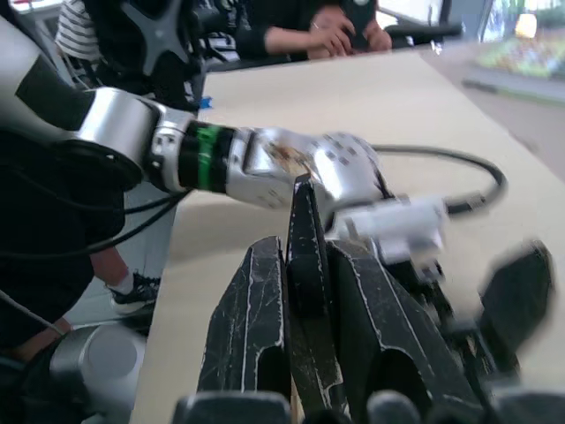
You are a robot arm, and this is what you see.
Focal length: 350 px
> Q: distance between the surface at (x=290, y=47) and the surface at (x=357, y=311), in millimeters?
932 mm
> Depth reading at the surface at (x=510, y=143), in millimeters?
393 mm
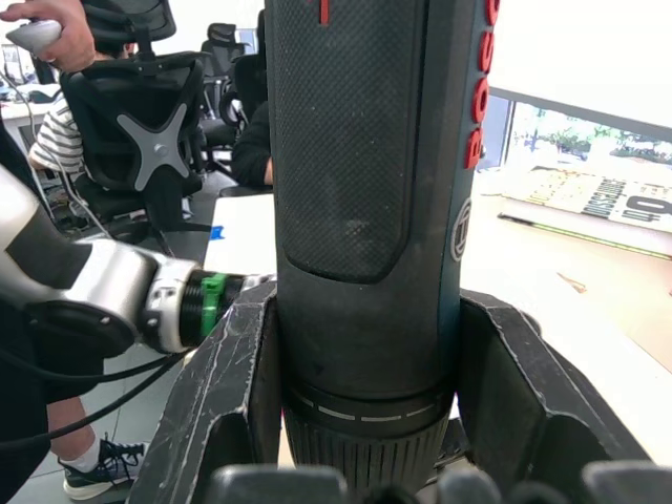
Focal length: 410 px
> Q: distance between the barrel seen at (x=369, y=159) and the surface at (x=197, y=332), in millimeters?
255 mm
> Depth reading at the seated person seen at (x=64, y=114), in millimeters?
1131 mm
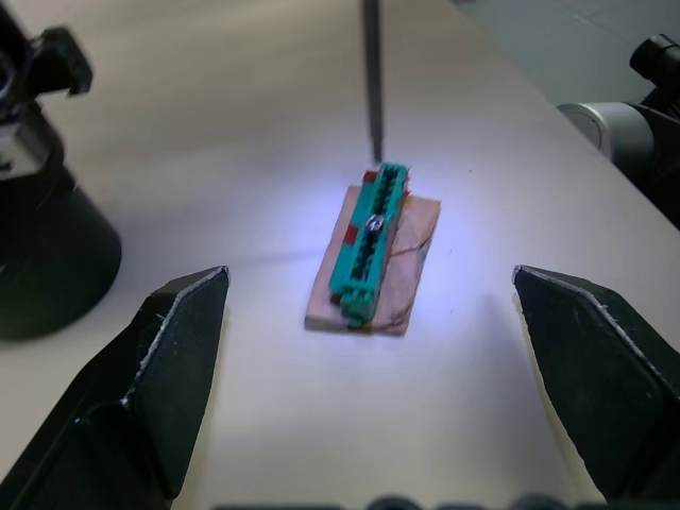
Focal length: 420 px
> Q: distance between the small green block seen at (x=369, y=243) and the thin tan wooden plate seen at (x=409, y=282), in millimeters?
16 mm
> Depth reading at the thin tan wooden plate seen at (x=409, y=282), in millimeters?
115 mm
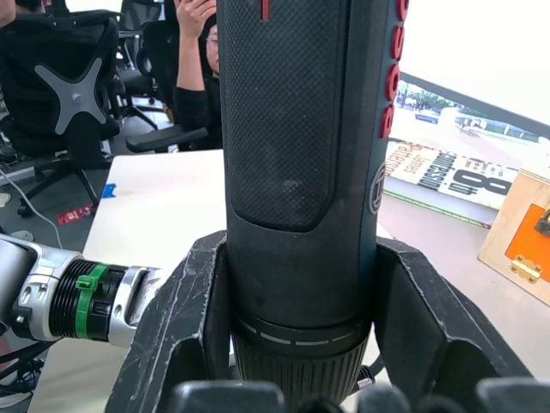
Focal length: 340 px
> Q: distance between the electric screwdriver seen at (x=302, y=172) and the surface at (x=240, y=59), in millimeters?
24 mm
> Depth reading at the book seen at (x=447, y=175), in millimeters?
532 mm
